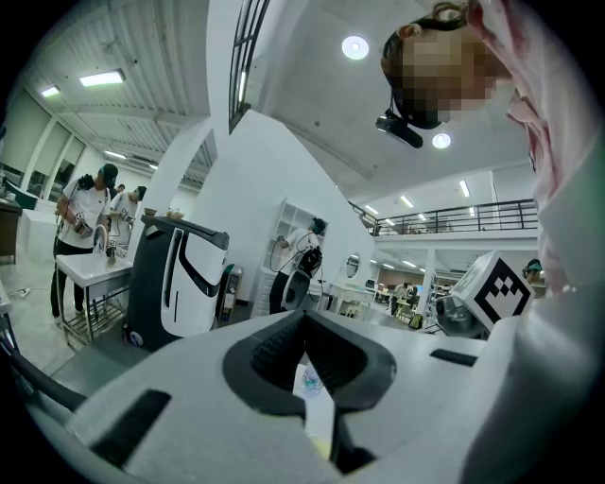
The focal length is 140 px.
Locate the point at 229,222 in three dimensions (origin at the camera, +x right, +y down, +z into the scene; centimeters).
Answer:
(-115.9, -29.0, 210.5)

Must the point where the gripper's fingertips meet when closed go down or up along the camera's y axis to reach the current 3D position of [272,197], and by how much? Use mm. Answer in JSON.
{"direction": "up", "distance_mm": 816}

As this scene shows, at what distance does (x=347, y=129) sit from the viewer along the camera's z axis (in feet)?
13.87

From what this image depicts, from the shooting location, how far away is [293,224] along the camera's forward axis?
2335 millimetres

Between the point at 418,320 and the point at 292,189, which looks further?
the point at 418,320

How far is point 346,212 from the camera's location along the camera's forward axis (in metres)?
3.06

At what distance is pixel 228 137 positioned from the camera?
2.08 m

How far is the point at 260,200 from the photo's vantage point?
2.30m

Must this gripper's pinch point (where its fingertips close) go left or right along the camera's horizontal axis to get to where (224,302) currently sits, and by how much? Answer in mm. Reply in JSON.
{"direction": "left", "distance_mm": 927}

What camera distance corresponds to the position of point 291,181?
2.54m

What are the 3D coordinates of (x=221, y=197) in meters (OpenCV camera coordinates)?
(-1.299, -0.706, 2.065)

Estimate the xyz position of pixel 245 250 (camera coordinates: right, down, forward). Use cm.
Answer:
(-91.7, 16.2, 219.4)

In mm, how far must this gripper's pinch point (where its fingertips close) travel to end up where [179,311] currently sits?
1138

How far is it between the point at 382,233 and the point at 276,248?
5.79 metres

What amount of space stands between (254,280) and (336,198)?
227.3 centimetres

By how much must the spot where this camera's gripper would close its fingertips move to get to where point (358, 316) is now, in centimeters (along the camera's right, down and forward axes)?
(127.1, 166.6, 280.1)

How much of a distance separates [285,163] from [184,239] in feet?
7.54

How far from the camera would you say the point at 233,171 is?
213.5 centimetres

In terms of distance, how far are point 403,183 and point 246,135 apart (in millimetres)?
6155

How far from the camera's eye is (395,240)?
15.830ft

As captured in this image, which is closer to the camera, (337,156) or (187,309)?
(187,309)

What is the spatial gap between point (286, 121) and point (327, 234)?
4979 mm

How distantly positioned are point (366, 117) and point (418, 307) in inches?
237.14

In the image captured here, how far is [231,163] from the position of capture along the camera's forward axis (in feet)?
6.96

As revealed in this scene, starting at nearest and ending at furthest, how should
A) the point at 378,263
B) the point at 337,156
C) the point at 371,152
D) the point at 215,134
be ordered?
the point at 215,134, the point at 371,152, the point at 337,156, the point at 378,263

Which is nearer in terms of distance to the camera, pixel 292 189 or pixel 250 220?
pixel 250 220

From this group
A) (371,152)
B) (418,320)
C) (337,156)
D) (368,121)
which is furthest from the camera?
(337,156)
